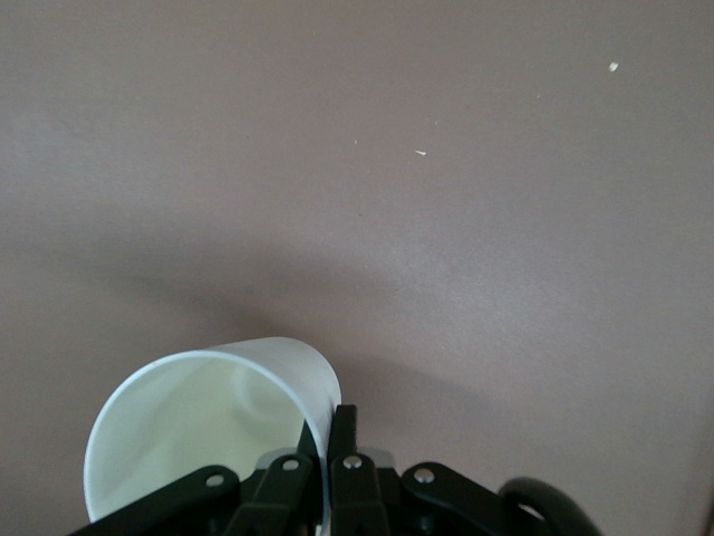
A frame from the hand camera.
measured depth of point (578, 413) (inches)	9.9
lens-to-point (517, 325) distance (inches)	10.0
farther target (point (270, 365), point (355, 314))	point (355, 314)
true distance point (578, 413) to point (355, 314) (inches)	5.6
